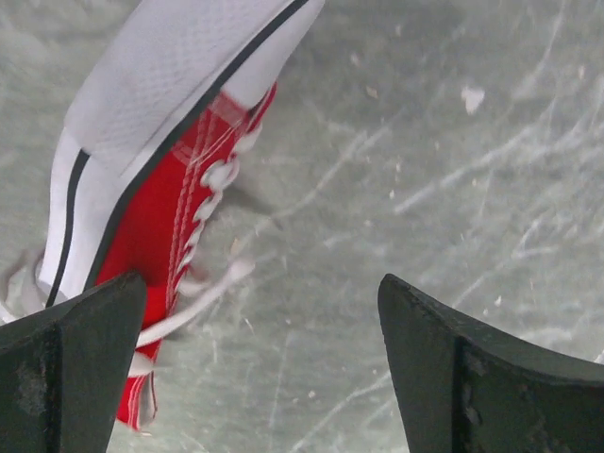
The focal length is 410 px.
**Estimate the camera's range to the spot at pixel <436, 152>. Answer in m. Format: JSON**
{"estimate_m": 0.221}

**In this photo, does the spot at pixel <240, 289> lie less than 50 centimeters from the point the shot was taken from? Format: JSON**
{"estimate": true}

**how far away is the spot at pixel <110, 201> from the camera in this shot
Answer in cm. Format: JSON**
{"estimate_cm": 13.2}

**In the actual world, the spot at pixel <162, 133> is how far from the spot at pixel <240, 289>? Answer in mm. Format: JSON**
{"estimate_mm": 143}

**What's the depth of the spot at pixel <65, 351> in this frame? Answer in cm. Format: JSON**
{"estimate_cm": 8.9}

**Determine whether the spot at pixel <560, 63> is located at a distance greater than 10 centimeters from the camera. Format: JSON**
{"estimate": true}

